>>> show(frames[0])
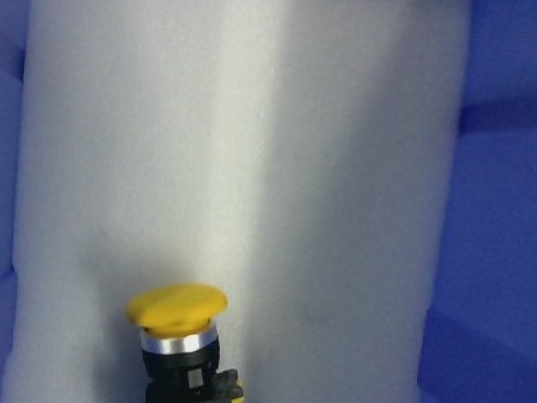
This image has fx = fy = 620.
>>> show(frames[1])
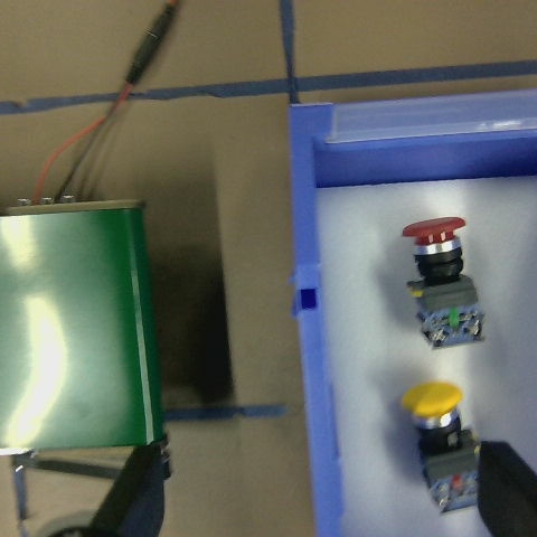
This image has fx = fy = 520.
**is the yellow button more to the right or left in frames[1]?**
Right

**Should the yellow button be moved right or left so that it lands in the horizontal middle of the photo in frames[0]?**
Right

